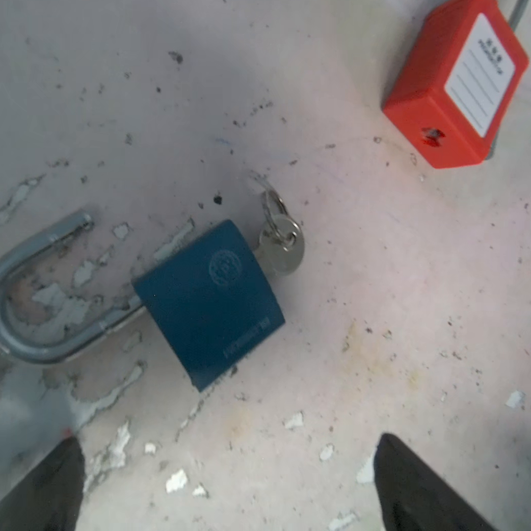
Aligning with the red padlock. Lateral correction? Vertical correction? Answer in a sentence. Jog 3.4 inches to the right and 3.5 inches up.
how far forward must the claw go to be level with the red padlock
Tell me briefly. The red padlock: 2.9 inches.
